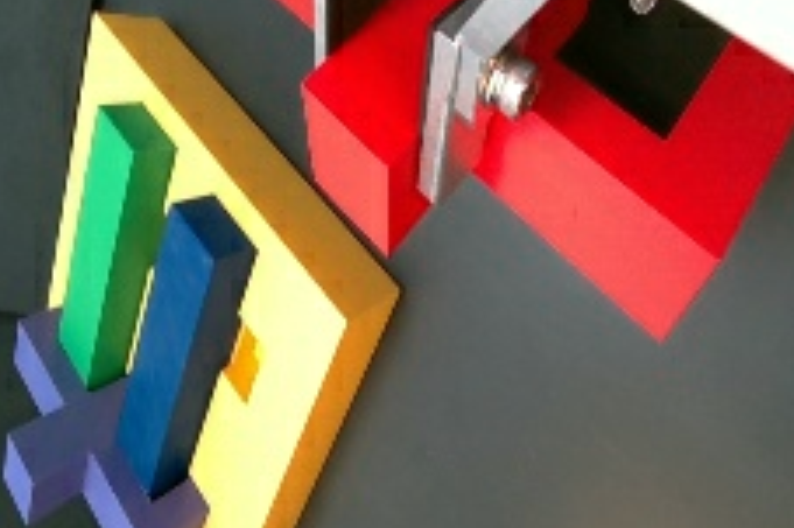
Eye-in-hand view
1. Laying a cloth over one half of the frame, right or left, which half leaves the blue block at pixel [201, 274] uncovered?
right
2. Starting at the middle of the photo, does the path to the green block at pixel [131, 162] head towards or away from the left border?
towards
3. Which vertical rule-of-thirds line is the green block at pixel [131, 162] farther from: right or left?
right
